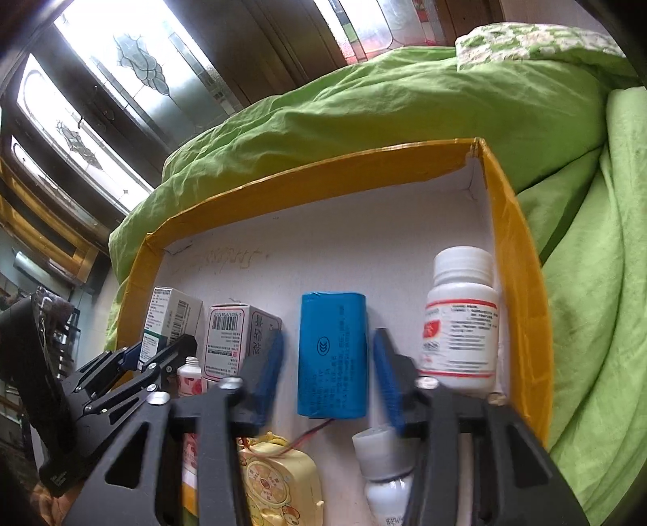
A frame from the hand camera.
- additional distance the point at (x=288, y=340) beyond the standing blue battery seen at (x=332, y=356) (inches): 1.2
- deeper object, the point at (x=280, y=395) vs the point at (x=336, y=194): point at (x=336, y=194)
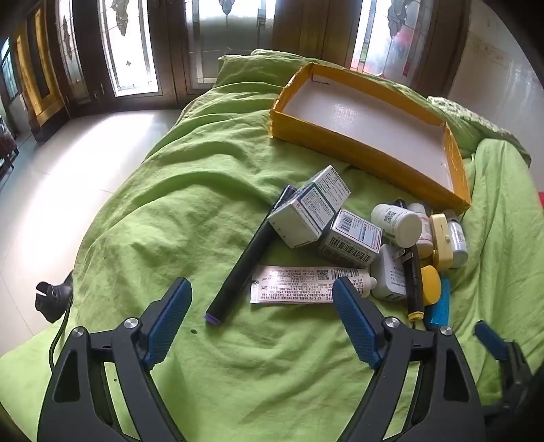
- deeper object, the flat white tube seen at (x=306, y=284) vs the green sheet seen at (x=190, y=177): green sheet
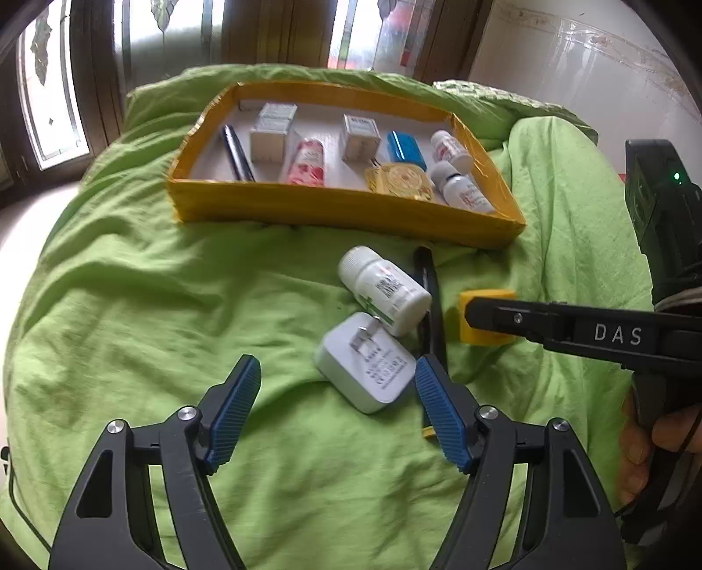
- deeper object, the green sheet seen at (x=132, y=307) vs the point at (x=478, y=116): point at (x=478, y=116)
